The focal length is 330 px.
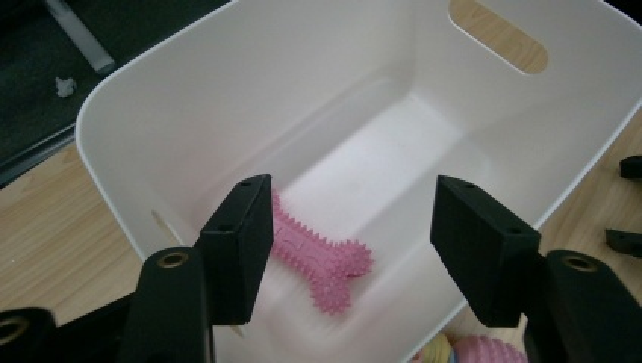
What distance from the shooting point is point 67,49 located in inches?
46.07

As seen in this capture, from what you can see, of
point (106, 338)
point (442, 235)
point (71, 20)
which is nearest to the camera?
point (106, 338)

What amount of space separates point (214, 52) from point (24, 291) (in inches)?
9.70

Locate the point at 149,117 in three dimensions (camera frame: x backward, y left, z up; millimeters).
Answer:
(-186, 98, 37)

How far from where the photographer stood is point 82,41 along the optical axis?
3.730 ft

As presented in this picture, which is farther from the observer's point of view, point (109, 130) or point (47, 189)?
point (47, 189)

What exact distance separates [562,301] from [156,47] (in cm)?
18.9

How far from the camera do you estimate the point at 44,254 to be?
27.0cm

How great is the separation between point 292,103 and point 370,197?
4.11 inches

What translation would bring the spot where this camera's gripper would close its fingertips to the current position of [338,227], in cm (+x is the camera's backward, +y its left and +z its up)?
(-16.2, -0.5, -3.1)

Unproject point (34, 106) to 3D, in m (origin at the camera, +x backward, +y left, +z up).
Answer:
(-1.075, 0.947, 0.249)

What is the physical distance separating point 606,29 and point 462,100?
0.375ft

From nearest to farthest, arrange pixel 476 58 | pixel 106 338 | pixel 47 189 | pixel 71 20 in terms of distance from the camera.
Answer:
pixel 106 338
pixel 476 58
pixel 47 189
pixel 71 20

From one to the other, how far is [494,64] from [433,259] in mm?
158

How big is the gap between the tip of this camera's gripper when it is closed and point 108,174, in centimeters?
11.3

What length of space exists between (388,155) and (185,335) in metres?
0.270

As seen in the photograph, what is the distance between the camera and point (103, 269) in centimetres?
26.6

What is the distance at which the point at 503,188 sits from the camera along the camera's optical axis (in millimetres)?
280

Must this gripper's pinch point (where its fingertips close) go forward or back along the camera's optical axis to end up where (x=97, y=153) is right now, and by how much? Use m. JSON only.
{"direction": "forward", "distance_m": 0.038}

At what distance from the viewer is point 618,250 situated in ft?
0.872

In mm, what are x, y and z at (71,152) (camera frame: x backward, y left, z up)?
(-308, 236, 28)

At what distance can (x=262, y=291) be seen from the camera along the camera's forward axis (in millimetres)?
251

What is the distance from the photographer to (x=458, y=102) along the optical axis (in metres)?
0.298

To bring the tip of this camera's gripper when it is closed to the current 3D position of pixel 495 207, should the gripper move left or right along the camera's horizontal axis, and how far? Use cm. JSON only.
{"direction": "right", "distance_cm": 3.4}

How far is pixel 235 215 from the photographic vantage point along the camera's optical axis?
0.077 meters

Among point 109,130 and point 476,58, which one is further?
point 476,58

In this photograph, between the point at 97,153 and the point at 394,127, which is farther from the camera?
the point at 394,127
